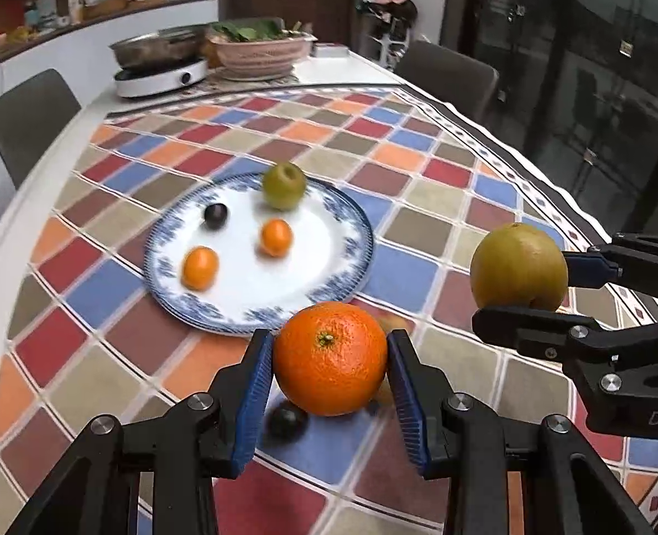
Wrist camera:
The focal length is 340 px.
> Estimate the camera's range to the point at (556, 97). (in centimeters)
110.5 cm.
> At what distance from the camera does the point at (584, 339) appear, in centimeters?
9.3 cm.
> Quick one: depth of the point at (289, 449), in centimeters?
19.3 cm.
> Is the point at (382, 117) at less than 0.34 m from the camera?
Nope.
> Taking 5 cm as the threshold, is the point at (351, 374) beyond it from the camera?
Yep.
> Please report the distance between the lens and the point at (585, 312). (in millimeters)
279 mm.
